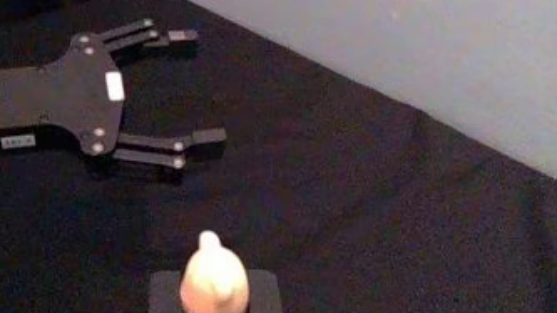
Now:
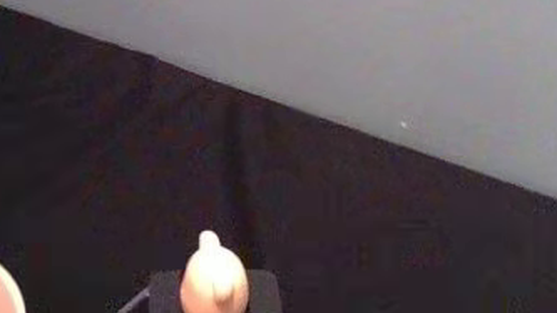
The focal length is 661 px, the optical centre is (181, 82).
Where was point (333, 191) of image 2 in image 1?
out of view
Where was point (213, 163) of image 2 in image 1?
[514, 259]
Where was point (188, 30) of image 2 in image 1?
[476, 91]
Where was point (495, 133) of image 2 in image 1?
out of view
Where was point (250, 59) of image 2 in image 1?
[556, 138]
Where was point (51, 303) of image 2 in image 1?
out of view
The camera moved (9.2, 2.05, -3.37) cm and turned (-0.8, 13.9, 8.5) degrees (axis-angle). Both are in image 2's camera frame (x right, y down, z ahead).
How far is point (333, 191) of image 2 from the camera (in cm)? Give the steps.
Same point in image 1: out of view, so can't triangulate
Depth ≈ 43.2 cm
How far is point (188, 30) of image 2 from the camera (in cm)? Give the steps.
Same point in image 1: (476, 91)
Lens distortion: small
With the camera's turn undone = (476, 91) rotated by (0.8, -13.9, -8.5) degrees = (298, 52)
Disparity in x = 298 - 188 = 110 px
Pixels from centre = 298 - 181 = 117 px
Depth = (focal length · move right - pixels from centre · move ahead) / disparity = (661 · 9.2 - 117 · (-3.37)) / 110 = (6081.2 - (-394.29)) / 110 = 6475.49 / 110 = 58.9 cm
